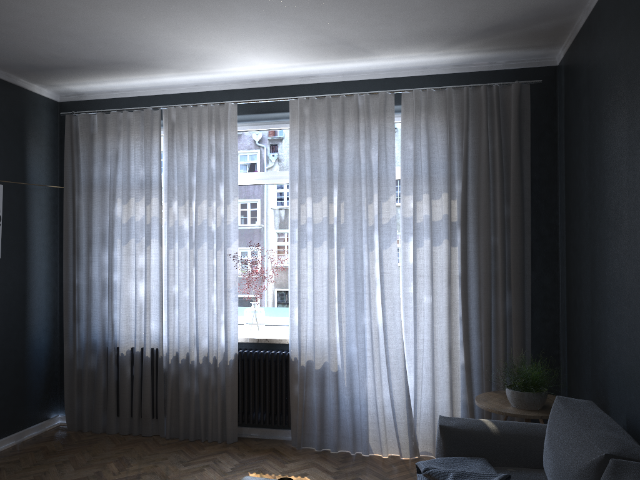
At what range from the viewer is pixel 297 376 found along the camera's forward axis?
173 inches

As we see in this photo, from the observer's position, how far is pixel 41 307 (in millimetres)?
4858

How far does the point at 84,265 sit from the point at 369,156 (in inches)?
104

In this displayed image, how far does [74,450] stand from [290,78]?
3.45 m

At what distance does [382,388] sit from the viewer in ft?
13.9

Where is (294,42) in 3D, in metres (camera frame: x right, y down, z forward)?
(-0.18, -1.43, 3.85)

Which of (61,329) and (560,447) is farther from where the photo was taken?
(61,329)

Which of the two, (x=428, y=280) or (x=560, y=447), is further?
(x=428, y=280)

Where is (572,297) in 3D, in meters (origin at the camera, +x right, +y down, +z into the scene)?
(1.73, 0.34, 3.79)

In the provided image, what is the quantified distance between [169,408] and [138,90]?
276 cm

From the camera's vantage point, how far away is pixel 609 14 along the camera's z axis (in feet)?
9.58

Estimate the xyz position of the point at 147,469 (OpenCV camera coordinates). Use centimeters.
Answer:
(-124, 158, 396)

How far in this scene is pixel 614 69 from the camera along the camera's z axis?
2834 millimetres

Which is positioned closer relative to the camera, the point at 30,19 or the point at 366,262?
the point at 30,19

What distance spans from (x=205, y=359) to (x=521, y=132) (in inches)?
119

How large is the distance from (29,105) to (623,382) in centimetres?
484

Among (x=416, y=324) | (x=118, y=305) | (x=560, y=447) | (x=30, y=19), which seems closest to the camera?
(x=560, y=447)

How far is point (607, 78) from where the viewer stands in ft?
9.71

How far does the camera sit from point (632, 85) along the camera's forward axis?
8.43ft

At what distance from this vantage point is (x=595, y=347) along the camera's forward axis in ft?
10.6

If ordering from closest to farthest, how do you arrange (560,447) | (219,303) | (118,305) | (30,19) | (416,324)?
(560,447)
(30,19)
(416,324)
(219,303)
(118,305)

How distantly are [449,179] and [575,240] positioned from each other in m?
0.98

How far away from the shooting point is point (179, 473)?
388 centimetres
